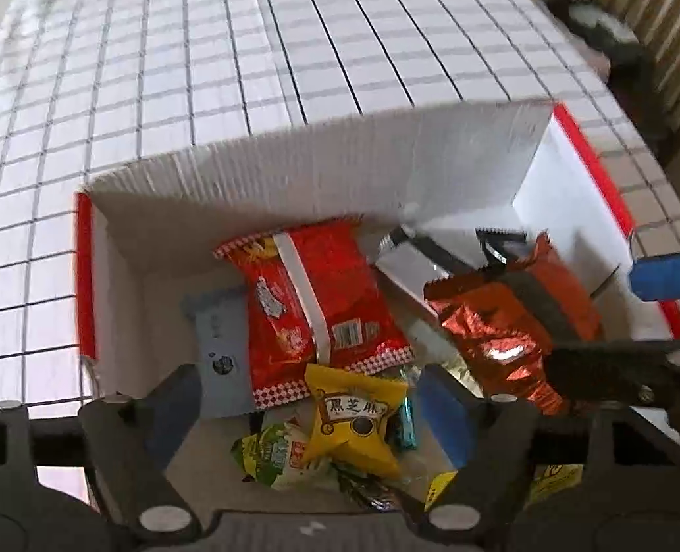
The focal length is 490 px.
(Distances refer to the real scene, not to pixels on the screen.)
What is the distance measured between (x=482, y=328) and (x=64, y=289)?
28.0cm

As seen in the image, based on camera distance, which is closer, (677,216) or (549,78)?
(677,216)

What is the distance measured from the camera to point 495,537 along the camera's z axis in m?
0.056

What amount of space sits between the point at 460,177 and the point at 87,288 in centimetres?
23.1

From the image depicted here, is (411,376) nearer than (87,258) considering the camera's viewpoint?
No

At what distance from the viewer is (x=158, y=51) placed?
43.8cm

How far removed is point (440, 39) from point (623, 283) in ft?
1.070

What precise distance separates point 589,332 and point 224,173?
19.8 cm

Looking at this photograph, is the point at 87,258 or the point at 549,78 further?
the point at 549,78

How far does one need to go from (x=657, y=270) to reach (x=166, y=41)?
47.6cm

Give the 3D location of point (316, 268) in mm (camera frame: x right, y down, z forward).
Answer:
(-13, -4, 277)

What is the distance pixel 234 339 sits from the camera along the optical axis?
0.273 meters

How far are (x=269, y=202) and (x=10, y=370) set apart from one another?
8.60 inches

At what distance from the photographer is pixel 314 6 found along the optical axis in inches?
18.70

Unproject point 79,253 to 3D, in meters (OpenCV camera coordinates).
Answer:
(-0.123, -0.010, 0.210)

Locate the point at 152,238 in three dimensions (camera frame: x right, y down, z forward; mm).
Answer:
(-110, -22, 275)

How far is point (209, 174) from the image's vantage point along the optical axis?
0.250m

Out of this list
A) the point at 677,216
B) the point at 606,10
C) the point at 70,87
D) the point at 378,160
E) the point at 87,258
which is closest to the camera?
the point at 87,258

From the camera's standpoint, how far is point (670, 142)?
0.894m

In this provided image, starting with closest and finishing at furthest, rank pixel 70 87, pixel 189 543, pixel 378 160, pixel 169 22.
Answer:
pixel 189 543 → pixel 378 160 → pixel 70 87 → pixel 169 22

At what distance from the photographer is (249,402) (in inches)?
10.11

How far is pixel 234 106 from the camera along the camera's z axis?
1.312ft

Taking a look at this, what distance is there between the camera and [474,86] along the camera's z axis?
1.374ft
